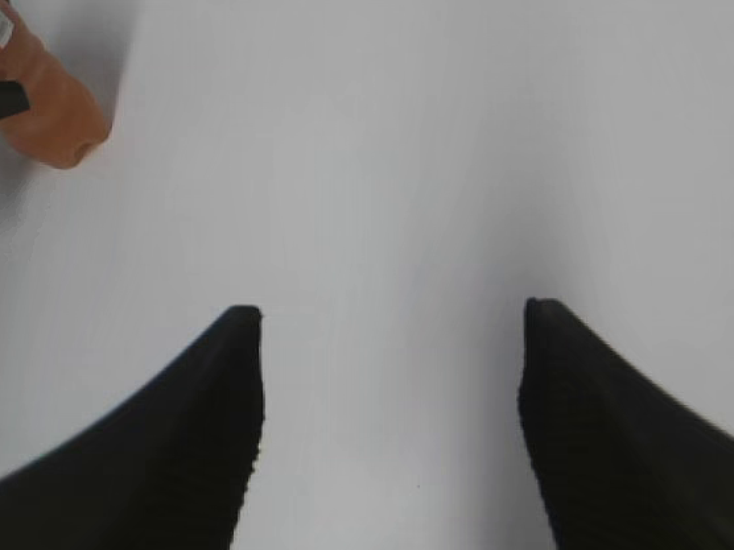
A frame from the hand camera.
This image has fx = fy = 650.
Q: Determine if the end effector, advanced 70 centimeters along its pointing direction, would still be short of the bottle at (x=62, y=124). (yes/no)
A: No
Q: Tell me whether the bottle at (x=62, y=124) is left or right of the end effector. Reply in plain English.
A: To reach the bottle at (x=62, y=124), the hand has to go left.
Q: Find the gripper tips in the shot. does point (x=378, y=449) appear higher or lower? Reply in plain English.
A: Point (x=378, y=449) is lower in the shot.
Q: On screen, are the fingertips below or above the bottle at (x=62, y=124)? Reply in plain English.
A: In the picture, the fingertips are below the bottle at (x=62, y=124).
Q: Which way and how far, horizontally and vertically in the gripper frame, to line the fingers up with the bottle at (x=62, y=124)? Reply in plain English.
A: The sideways and vertical offset from the gripper's axis to the bottle at (x=62, y=124) is 20.6 centimeters left and 4.4 centimeters down.
